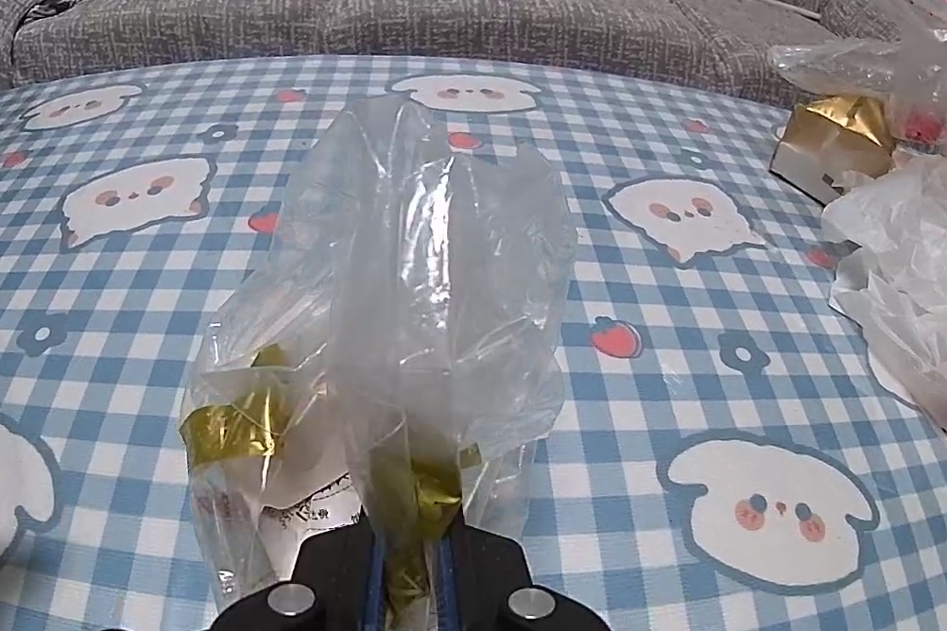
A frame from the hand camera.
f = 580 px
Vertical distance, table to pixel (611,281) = 0.0 inches.
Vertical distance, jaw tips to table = 2.6 inches.
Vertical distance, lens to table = 7.4 inches.
